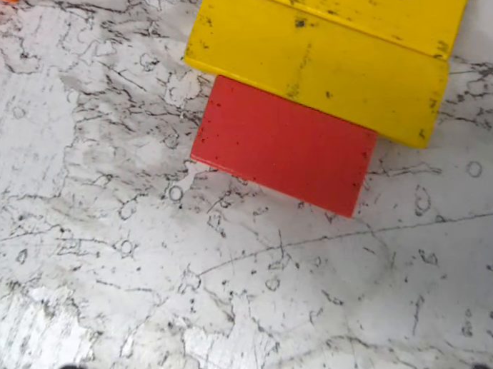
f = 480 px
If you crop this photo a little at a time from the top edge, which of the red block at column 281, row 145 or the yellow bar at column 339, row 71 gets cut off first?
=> The yellow bar.
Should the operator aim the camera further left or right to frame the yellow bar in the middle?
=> Right.
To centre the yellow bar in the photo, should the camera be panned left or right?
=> Right.
